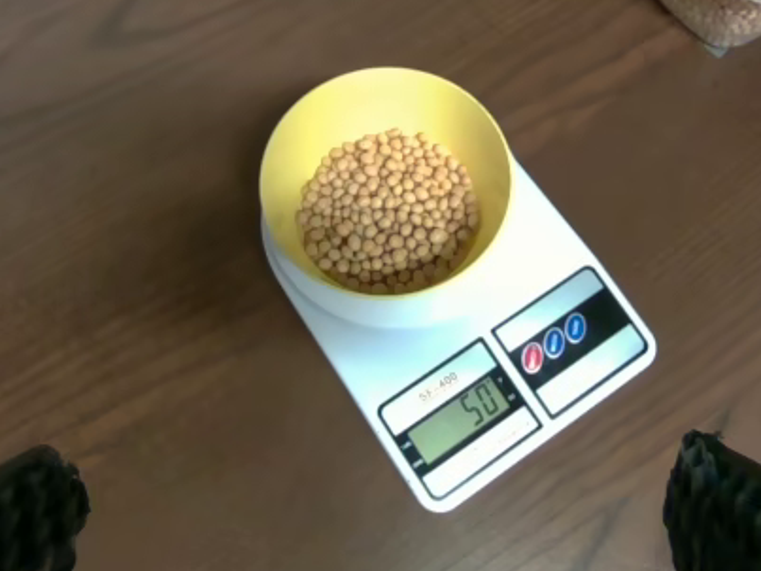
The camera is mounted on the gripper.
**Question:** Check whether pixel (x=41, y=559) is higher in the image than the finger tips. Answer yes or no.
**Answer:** No

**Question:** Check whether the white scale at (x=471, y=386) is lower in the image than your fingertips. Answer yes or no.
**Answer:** No

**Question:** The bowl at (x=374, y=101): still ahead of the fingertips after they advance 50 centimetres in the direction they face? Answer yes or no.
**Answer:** No

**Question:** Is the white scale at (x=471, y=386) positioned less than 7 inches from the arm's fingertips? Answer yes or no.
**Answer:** No

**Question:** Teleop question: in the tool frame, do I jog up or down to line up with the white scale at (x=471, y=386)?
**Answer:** Down

